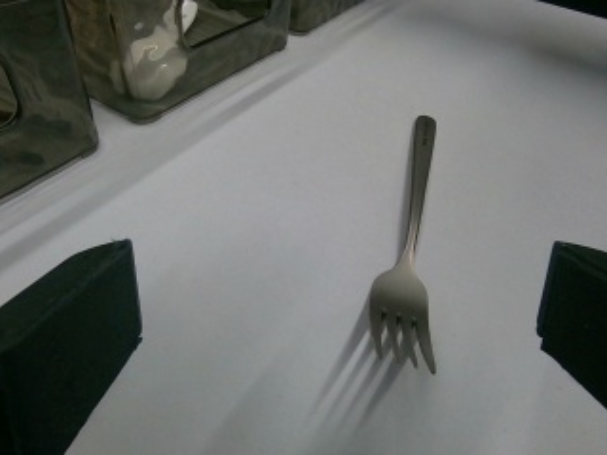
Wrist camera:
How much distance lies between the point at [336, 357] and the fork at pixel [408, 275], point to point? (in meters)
Close to 0.050 m.
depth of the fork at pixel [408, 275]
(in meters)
That's 0.173 m.
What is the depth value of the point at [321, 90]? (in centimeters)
Around 27.6 cm.
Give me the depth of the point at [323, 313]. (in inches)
Somewhere near 6.2 in.
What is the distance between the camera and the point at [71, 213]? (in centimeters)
Around 17.5 cm.
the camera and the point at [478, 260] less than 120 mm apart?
no
